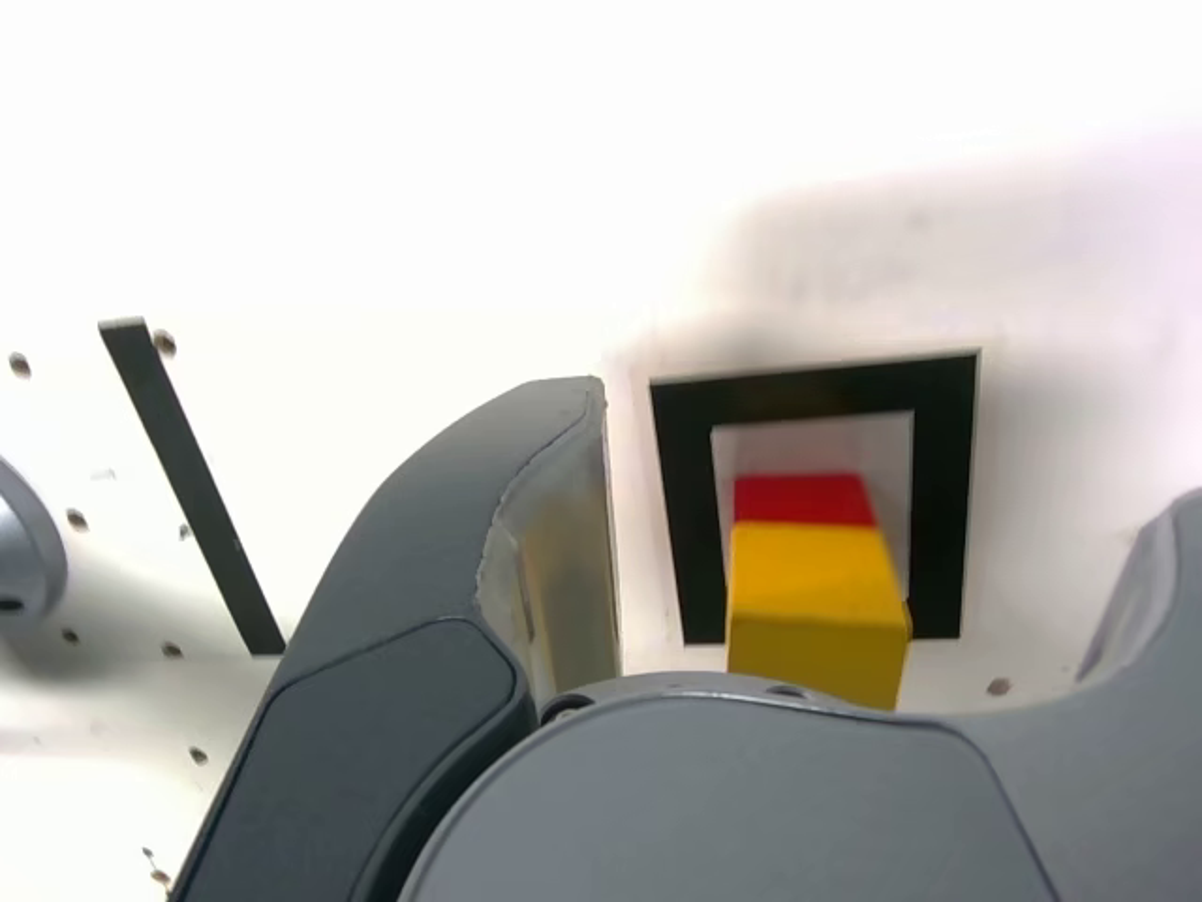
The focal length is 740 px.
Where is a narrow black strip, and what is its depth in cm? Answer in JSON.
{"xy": [126, 339], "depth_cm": 25.7}
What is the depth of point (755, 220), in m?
0.207
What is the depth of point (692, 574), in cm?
26.2
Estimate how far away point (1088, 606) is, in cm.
24.2
